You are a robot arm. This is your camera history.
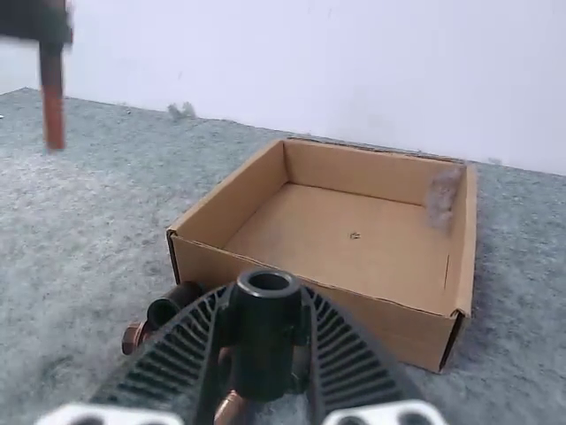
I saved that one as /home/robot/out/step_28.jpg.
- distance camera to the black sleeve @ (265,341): 0.11 m
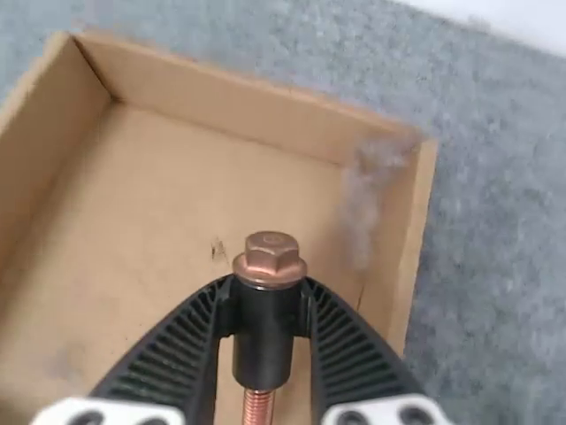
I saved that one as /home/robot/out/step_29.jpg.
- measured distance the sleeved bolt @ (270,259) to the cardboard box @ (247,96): 0.08 m
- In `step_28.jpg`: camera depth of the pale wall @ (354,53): 0.39 m
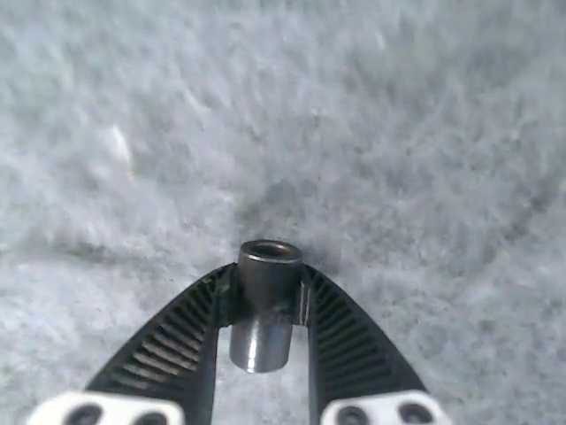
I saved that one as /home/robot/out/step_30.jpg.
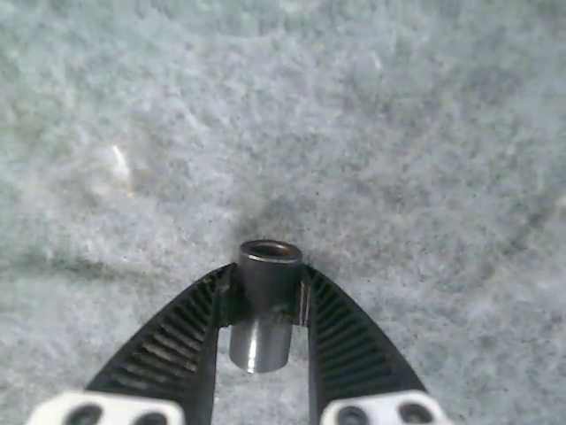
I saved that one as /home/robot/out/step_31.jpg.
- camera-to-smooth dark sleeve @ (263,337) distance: 0.11 m
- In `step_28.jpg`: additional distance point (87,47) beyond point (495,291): 0.29 m
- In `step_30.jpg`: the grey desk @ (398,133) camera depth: 0.11 m
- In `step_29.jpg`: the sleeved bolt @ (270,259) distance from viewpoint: 0.11 m
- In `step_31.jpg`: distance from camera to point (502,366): 0.13 m
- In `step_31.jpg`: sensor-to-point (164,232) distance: 0.12 m
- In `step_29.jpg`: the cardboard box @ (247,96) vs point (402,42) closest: the cardboard box @ (247,96)
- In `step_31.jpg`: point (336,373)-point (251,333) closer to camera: point (336,373)
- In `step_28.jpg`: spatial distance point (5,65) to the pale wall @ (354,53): 0.55 m
